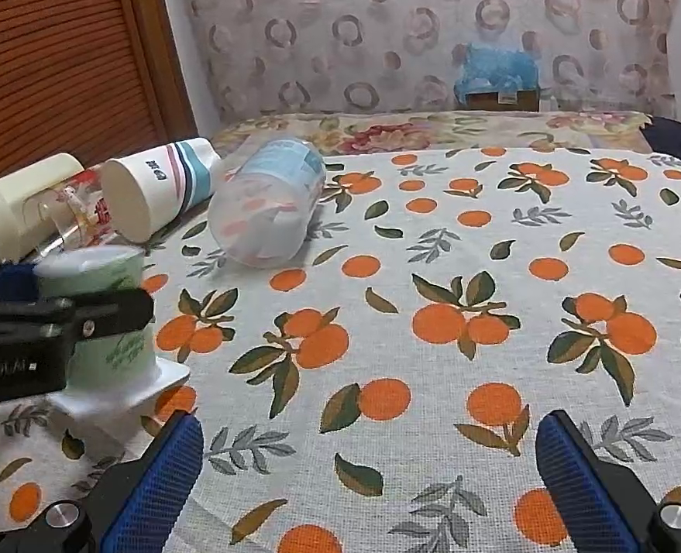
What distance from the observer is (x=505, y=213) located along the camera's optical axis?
0.935 feet

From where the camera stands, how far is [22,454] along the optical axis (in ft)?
0.611

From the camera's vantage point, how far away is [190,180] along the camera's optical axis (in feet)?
1.159

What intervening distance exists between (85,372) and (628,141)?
4.193ft

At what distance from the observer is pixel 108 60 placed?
113.1 cm

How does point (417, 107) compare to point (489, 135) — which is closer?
point (489, 135)

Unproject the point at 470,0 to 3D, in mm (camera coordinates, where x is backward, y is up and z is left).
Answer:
(-1738, 1183, -534)

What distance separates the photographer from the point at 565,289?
0.703 feet

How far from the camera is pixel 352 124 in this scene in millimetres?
1423

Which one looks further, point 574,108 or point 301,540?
point 574,108

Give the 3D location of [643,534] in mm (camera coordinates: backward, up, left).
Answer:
(-61, -44, -51)

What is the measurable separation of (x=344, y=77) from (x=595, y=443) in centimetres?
217.6

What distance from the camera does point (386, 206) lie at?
12.55 inches

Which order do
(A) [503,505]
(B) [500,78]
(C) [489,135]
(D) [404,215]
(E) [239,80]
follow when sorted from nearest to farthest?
(A) [503,505] → (D) [404,215] → (C) [489,135] → (B) [500,78] → (E) [239,80]

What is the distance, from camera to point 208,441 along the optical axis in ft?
0.592

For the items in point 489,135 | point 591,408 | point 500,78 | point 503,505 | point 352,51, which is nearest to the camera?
point 503,505

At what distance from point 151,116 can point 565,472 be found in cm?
149.3

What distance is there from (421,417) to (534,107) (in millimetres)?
1849

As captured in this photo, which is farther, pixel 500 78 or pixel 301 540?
pixel 500 78

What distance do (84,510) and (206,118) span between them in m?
2.524

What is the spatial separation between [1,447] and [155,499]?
0.590ft

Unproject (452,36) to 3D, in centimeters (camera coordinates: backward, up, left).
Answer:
(-185.2, 104.6, -46.9)

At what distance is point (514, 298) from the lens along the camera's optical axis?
0.714 ft
